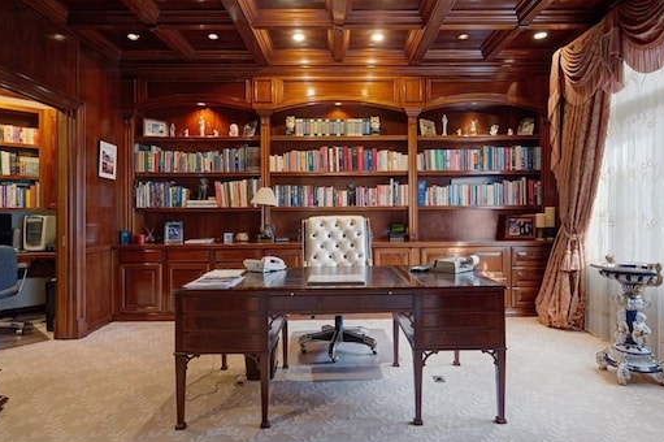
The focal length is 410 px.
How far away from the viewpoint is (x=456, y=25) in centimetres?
365

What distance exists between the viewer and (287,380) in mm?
2849

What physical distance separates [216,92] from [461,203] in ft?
10.2

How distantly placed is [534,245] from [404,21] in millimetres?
2743

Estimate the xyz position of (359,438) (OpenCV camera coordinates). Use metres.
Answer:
(0.14, 1.11, 2.09)

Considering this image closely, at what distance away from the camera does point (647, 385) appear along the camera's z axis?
8.65ft

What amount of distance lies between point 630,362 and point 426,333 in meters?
1.65

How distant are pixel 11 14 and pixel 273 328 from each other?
3.17 metres

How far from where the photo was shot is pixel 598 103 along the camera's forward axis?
3.55 meters

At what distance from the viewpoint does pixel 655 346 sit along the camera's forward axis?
3.03 metres

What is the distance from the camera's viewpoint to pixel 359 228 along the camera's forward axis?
132 inches

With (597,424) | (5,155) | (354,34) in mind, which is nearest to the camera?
(597,424)

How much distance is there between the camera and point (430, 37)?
3.79 meters

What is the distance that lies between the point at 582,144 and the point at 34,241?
5958 mm

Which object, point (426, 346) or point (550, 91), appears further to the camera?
point (550, 91)

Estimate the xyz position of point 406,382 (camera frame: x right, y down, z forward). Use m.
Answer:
(0.50, 1.09, 2.75)

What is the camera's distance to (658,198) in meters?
2.93

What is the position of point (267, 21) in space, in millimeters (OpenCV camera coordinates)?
(-585, -1808, 3665)

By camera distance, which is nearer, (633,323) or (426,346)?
(426,346)

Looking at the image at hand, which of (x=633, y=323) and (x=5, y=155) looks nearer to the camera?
(x=633, y=323)

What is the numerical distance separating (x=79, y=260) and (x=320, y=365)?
257 cm

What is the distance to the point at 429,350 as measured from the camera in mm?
2188

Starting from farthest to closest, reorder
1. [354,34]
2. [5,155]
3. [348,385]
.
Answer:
[5,155], [354,34], [348,385]
